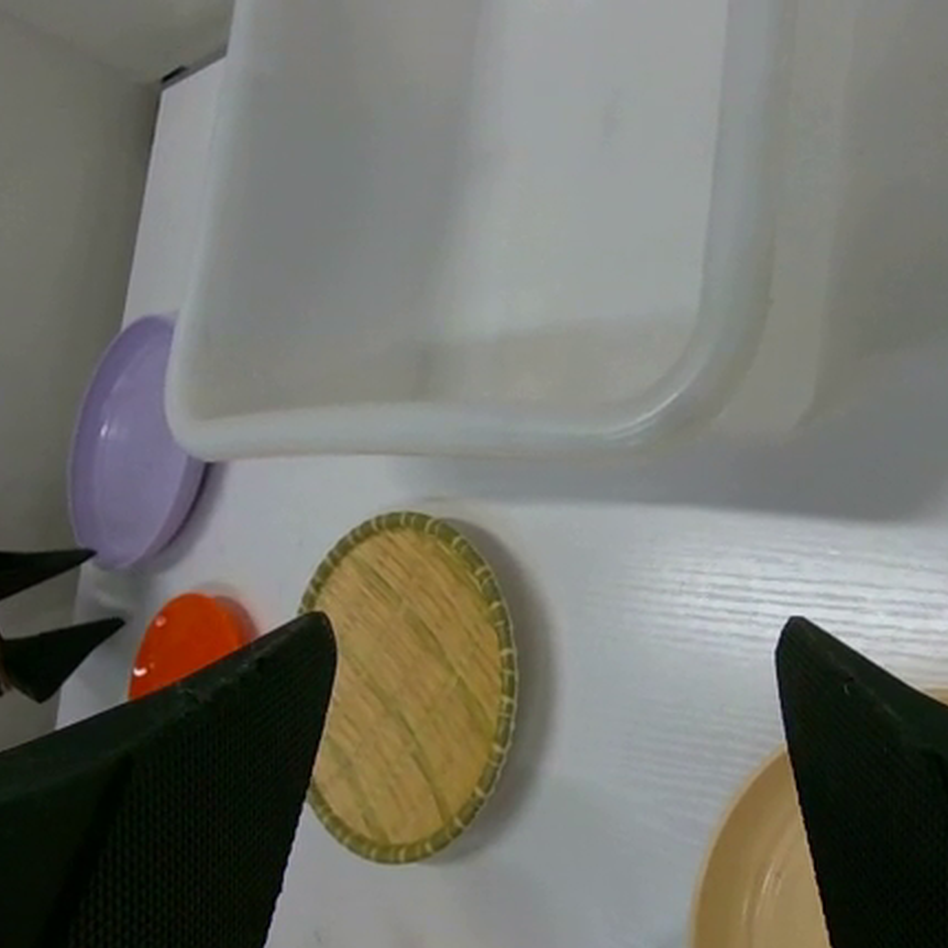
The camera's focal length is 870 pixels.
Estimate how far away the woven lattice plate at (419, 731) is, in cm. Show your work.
True span: about 17.4 cm
Edges: (401, 512), (420, 859)
Span in the image = sqrt((420 - 401)^2 + (859 - 512)^2) = 348 px
Distance from the camera = focal length * true span / span in the image = 870 * 17.4 / 348 = 43.5 cm
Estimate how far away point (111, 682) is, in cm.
67.6
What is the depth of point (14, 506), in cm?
75.6
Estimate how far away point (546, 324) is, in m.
0.435
